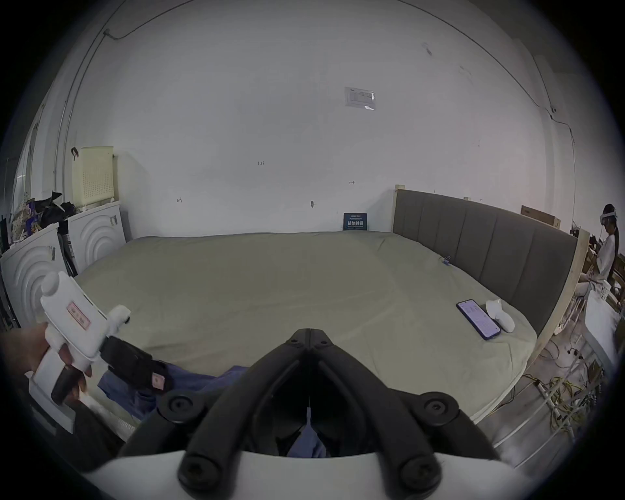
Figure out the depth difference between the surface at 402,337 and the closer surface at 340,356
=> roughly 289 mm
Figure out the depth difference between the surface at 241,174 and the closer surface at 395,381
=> roughly 829 mm
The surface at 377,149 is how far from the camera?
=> roughly 1115 mm
